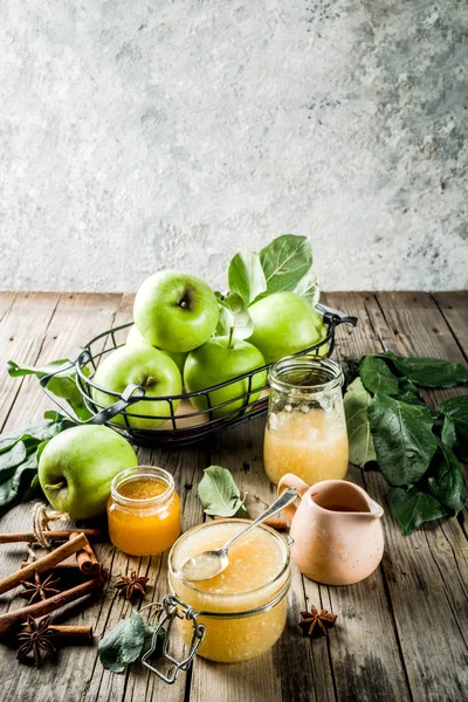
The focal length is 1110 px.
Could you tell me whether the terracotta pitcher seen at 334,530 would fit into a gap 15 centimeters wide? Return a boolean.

True

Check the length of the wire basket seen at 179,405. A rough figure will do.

Roughly 30 centimeters

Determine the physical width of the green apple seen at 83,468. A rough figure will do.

Roughly 8 centimeters

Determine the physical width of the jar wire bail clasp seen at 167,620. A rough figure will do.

Roughly 4 centimeters

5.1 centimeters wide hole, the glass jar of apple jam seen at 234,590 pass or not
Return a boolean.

False

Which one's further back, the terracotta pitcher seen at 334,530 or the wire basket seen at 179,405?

The wire basket

